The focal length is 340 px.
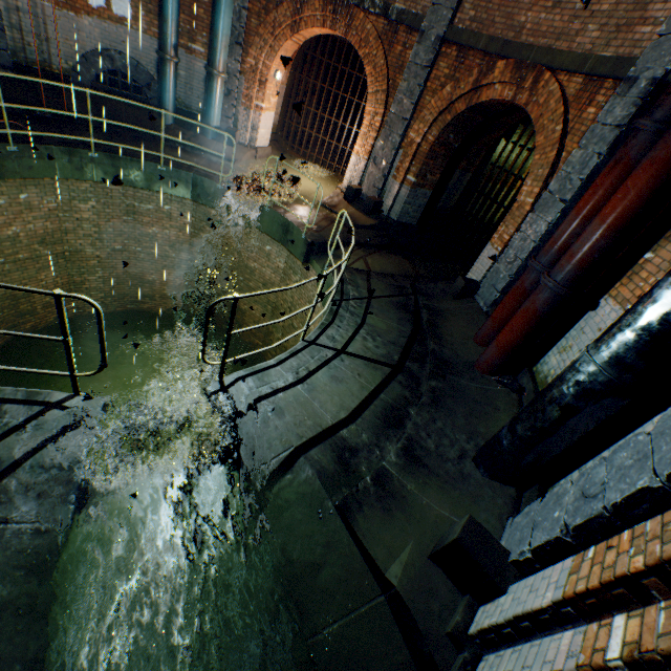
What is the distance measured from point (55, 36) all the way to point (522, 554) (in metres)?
14.1

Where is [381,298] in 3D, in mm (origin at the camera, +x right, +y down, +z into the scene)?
(964, -787, 7090)

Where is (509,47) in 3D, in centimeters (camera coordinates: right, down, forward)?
(374, -621, 723)

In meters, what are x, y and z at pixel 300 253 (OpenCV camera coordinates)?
(-0.90, -2.10, 8.57)

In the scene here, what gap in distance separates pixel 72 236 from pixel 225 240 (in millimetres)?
3876

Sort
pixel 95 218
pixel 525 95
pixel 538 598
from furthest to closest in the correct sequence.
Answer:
pixel 95 218
pixel 525 95
pixel 538 598

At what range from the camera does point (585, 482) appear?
2639 millimetres

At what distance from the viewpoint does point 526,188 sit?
22.4ft

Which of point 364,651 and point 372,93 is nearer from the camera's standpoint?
point 364,651

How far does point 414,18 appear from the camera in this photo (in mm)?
8391

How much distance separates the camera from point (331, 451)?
12.7 feet

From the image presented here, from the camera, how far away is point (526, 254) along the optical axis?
252 inches

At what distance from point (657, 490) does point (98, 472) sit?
4435mm

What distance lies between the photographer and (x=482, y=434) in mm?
4562

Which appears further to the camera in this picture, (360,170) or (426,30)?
(360,170)

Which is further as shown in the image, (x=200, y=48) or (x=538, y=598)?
(x=200, y=48)

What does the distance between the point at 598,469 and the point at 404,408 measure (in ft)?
7.96

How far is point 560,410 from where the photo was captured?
321 cm

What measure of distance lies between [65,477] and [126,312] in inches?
389

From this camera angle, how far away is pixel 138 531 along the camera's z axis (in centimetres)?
287

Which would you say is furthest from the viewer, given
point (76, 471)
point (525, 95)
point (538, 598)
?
point (525, 95)

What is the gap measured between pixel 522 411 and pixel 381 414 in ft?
5.59

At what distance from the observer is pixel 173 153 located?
30.9ft
